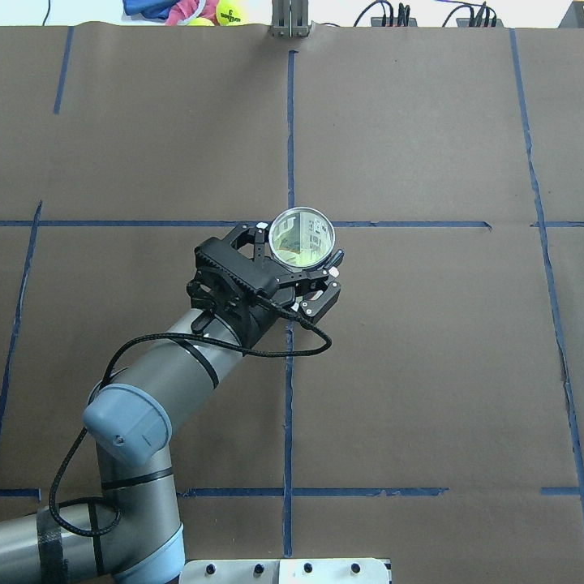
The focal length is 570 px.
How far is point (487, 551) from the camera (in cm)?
73.2
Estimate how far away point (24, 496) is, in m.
0.752
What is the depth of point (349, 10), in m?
1.192
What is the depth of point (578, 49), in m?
1.025
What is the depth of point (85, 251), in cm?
87.6
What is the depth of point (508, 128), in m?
0.967
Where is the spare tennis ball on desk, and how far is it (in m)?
(227, 12), 1.120 m
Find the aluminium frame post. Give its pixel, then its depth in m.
(289, 18), 0.992 m
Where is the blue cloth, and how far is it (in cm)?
(156, 10), 117.3 cm
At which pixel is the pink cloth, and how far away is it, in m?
(183, 10), 1.161 m
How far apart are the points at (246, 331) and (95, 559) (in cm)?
26.6
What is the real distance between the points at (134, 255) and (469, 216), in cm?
53.0
